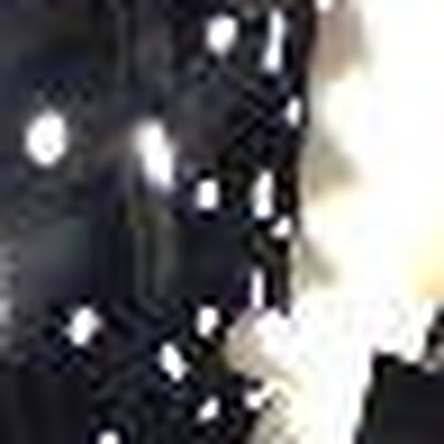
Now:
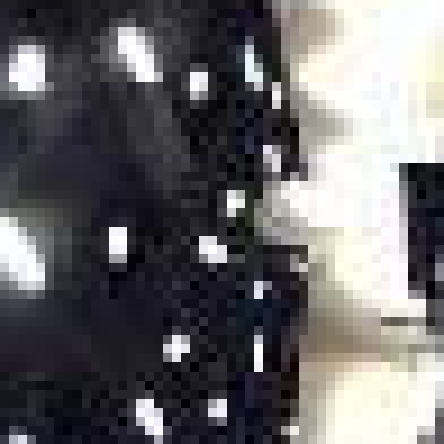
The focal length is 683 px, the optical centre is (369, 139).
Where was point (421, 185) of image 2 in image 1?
[386, 381]
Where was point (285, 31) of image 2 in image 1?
[305, 167]
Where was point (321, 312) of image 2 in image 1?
out of view
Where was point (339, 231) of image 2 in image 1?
[301, 382]
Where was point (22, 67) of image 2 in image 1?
[40, 137]
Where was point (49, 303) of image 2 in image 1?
out of view
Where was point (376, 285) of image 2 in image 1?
out of view
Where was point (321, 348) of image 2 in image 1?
out of view
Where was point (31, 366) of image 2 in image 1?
out of view
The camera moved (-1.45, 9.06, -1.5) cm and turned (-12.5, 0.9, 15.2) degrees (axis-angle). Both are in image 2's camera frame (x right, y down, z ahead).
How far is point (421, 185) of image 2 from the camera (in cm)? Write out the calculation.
In image 1: (386, 381)
Lens distortion: too large to triangulate
Depth by eye ~ 216.9 cm
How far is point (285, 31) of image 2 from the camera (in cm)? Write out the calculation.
In image 1: (305, 167)
Lens distortion: small
With the camera's turn undone = (305, 167) rotated by (12.5, -0.9, -15.2) degrees = (283, 36)
Parallax in y = 36 - 31 = 5 px, too small to triangulate
Depth by eye ~ 723.6 cm
